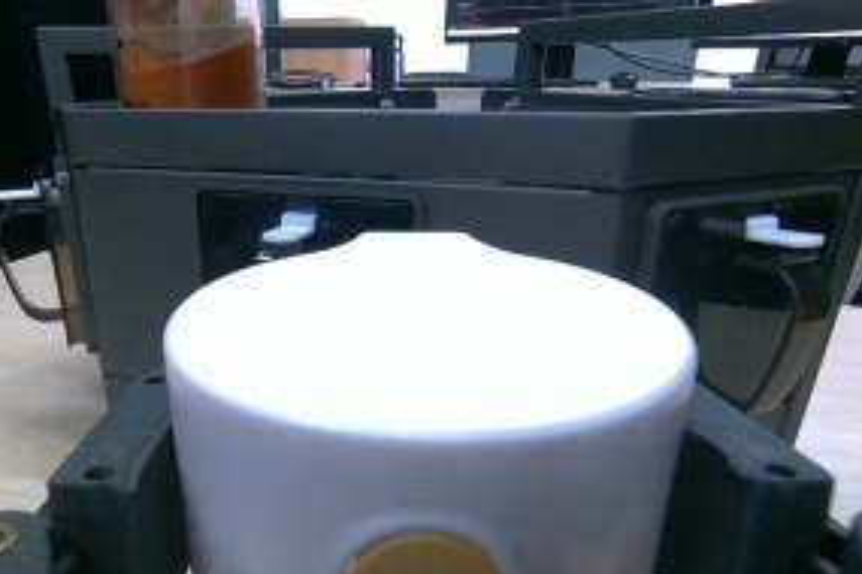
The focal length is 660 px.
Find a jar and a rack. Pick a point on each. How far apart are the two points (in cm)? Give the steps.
Jar: at (189, 52), depth: about 27.1 cm
Rack: at (464, 167), depth: about 20.6 cm
Offset in the image plane: about 12.2 cm
Depth offset = 27.1 - 20.6 = 6.5 cm
Total distance = sqrt(offset in the image plane^2 + depth offset^2) = sqrt(12.2^2 + 6.5^2) = 13.8 cm
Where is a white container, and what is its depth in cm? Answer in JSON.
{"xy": [431, 499], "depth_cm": 6.0}
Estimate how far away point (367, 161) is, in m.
0.219
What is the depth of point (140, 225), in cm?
25.5
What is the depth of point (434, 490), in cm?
6.0
